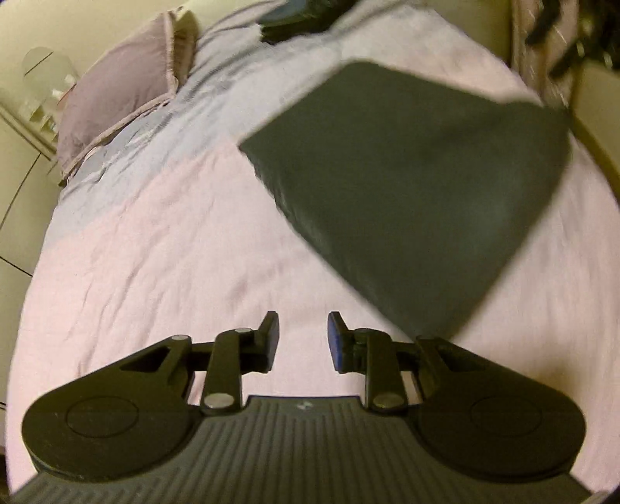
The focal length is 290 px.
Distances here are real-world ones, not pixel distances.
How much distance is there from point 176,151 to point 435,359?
0.58 metres

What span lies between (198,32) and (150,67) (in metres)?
0.30

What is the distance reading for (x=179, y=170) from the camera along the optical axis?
46.8 centimetres

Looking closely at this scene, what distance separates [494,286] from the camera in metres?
0.19

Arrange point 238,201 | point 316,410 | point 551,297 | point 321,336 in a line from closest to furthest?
point 316,410, point 551,297, point 321,336, point 238,201

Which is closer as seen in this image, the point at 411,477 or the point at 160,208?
the point at 411,477

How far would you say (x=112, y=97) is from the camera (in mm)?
723

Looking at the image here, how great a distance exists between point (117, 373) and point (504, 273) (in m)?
0.25

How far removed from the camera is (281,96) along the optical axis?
43.7cm

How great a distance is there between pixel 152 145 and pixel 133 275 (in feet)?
1.17

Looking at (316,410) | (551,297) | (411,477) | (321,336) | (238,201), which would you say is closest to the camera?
(411,477)

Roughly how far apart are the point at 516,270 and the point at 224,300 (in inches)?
11.35

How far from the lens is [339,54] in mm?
438

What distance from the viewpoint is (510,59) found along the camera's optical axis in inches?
28.48

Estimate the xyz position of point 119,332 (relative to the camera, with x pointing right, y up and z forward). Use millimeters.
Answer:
(-287, -116, 359)

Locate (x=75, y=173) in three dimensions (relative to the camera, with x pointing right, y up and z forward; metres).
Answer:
(-0.905, 0.321, 0.814)

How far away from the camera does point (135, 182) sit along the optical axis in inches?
20.76

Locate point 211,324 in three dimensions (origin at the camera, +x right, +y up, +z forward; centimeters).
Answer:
(-10.7, -7.6, 30.0)

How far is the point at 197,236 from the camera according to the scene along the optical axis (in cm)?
37.1

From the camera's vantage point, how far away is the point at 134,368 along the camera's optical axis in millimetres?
75

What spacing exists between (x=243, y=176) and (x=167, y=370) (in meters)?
0.34

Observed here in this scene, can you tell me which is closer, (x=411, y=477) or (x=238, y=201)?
(x=411, y=477)

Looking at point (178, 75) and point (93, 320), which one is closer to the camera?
point (93, 320)
